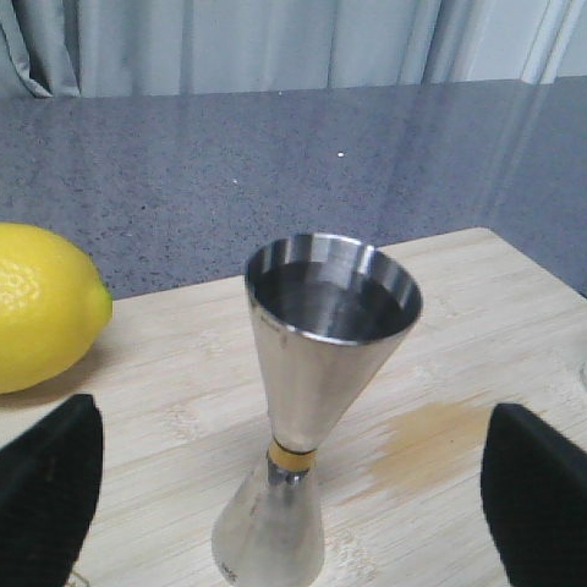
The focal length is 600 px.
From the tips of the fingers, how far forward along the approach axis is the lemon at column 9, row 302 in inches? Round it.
4 inches
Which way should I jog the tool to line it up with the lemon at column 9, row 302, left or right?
Left
